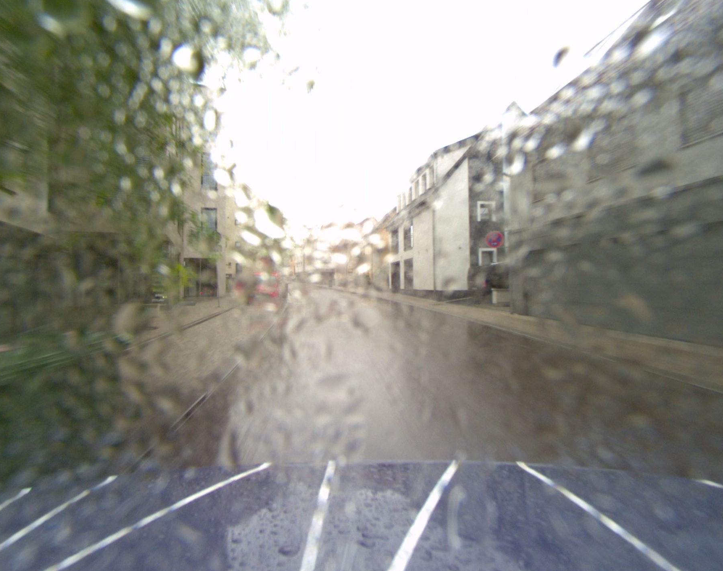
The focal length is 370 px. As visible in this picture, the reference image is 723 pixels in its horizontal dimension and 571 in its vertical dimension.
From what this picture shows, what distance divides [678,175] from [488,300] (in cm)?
1236

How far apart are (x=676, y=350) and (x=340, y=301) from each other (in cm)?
1672

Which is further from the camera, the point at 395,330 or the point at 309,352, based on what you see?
the point at 395,330

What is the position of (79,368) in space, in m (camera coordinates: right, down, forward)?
(-2.04, 0.60, 2.49)

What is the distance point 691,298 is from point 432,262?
47.8 feet

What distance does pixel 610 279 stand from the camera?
9619 millimetres

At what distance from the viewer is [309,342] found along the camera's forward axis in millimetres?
9281

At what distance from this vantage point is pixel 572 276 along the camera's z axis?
35.7 ft

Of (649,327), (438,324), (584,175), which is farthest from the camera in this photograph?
(438,324)

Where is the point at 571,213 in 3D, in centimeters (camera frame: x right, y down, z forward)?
(580, -203, 1078)

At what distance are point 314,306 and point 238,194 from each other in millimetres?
32876

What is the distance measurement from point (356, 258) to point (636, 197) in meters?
45.5

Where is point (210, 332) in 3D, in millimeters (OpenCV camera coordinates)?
(-4523, 1381, 10494)

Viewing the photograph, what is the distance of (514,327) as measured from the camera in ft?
37.2

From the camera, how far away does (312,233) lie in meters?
76.9

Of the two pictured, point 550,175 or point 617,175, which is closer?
point 617,175

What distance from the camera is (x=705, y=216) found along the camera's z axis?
727cm

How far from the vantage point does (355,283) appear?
152ft

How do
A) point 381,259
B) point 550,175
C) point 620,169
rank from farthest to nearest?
point 381,259 → point 550,175 → point 620,169

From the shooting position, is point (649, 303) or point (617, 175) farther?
point (617, 175)

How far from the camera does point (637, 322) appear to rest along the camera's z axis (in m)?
8.89

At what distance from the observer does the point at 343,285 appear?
5283 cm

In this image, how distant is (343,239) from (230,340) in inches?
2029
